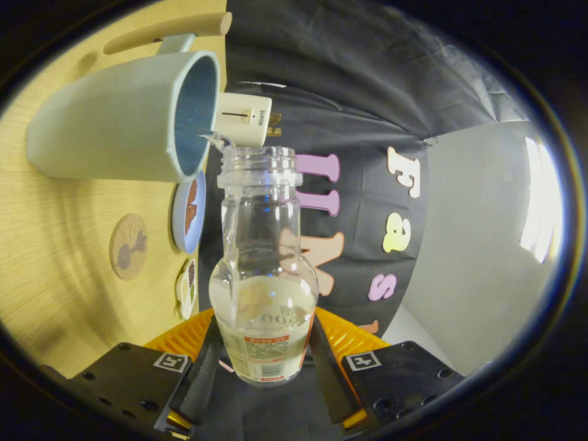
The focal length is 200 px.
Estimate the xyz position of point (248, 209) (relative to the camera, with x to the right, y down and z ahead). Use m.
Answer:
(-0.021, -0.006, 0.090)

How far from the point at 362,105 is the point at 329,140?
34.7cm

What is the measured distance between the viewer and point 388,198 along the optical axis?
3.648 ft

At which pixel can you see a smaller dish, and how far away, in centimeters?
[186,288], 38.9 centimeters

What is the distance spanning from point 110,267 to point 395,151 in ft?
4.773

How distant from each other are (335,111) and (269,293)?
1.189 m

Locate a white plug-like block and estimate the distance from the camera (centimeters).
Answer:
(243, 119), 35.5 centimeters

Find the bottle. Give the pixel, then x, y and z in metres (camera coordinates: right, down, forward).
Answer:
(263, 269), at (-0.014, 0.027, 0.093)

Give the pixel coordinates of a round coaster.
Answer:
(127, 247)

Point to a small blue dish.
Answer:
(188, 211)

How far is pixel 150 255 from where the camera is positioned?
23.3cm

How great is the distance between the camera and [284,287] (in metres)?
0.093

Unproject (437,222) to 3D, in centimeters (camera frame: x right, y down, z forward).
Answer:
(113.0, 0.5, 128.7)

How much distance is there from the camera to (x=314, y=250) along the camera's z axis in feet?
3.068

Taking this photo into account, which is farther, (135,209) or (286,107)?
(286,107)

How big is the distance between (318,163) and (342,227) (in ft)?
1.257

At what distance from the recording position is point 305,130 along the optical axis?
3.023ft

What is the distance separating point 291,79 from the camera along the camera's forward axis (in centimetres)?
73.3

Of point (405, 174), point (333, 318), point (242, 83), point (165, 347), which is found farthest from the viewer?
point (405, 174)

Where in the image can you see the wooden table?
(51, 282)

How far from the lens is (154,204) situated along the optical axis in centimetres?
24.0

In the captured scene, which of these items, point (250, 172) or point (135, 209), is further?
point (135, 209)

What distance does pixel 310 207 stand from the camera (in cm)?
93.2
